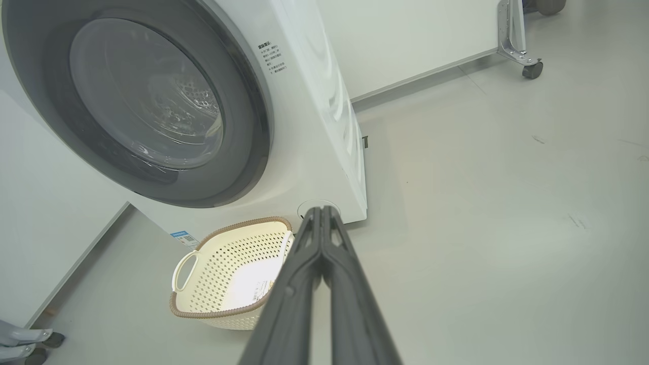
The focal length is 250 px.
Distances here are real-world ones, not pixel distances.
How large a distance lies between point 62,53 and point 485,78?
3.993ft

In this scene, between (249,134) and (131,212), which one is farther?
(131,212)

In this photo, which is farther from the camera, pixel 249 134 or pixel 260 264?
pixel 260 264

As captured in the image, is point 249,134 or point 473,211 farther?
point 473,211

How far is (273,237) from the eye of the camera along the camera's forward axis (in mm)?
649

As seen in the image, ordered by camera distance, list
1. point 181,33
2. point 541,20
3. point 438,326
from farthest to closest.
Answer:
1. point 541,20
2. point 438,326
3. point 181,33

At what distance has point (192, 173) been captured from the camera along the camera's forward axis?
21.35 inches

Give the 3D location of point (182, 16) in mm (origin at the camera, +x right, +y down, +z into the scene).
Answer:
(-192, -228, 337)

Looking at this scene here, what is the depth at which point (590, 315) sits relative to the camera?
0.349 metres

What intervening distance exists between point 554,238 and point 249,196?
632 mm

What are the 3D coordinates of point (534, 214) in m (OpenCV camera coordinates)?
(0.436, 0.068, 0.500)

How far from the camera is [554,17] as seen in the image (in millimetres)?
1075

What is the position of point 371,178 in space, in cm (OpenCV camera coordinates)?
(15.6, -1.1, 78.3)

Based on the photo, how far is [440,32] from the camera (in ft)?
3.001

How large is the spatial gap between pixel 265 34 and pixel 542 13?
151.0cm

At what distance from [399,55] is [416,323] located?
92.5 cm

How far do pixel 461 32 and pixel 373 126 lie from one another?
472 millimetres

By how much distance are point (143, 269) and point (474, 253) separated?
3.564 ft

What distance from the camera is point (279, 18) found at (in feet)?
1.152

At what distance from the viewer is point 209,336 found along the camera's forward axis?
1.972 feet

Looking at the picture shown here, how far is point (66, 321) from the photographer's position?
89.7 centimetres

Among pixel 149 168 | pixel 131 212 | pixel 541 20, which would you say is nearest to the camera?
pixel 149 168

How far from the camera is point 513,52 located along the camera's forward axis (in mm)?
898
